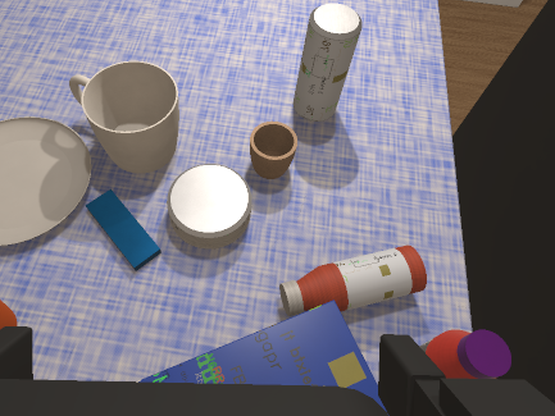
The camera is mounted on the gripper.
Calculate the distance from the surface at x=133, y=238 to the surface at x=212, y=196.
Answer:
8.8cm
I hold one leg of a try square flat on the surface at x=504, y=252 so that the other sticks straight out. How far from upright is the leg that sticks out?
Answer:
90°
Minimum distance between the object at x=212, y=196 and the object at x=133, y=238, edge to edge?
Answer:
2.3cm
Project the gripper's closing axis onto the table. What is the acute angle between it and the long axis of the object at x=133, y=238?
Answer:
48°
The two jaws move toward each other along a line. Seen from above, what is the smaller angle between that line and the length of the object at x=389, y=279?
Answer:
16°
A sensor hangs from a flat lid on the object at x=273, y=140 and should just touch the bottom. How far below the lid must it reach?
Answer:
4.3cm
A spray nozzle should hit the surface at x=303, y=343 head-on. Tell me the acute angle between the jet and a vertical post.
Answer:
0°
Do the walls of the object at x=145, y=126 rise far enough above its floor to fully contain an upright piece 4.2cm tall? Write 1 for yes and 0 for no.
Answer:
1
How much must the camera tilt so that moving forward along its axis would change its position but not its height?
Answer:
61°
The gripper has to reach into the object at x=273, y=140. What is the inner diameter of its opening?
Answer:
4.2cm
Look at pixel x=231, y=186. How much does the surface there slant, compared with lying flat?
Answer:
0°
